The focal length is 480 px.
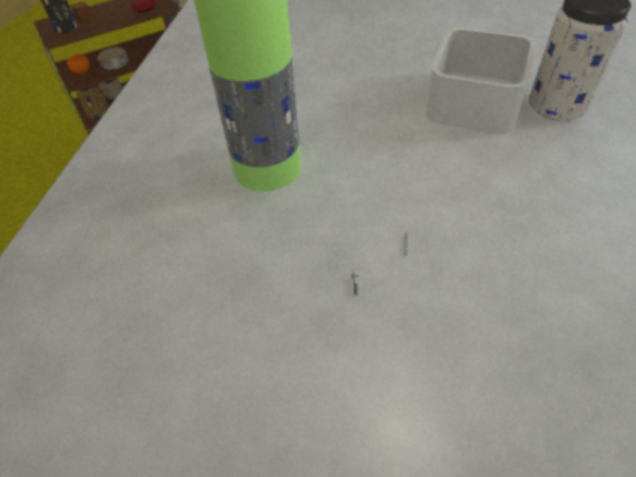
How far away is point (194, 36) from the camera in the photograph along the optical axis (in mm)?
843

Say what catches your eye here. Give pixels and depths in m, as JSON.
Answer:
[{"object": "bottle", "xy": [248, 42], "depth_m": 0.430}, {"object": "jar", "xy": [578, 53], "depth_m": 0.564}]

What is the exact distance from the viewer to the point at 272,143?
526mm

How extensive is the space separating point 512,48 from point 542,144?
0.516 feet

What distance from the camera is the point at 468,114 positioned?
623mm

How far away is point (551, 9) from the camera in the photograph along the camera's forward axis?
2.777 ft

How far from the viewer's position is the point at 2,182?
1965 mm

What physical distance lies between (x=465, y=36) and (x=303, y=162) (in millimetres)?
309

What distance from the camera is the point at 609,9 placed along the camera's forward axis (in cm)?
53.1

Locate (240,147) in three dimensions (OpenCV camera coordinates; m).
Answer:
(-0.088, -0.104, 0.532)

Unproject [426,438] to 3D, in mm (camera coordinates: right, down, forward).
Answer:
(86, 159, 395)

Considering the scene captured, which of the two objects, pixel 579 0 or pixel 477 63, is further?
pixel 477 63

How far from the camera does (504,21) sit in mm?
826

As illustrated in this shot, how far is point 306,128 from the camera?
25.85 inches

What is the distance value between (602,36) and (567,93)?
0.256 feet

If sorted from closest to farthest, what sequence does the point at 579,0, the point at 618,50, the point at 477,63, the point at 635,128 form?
the point at 579,0 → the point at 635,128 → the point at 477,63 → the point at 618,50

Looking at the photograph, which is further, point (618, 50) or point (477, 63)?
point (618, 50)

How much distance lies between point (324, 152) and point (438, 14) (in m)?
0.433
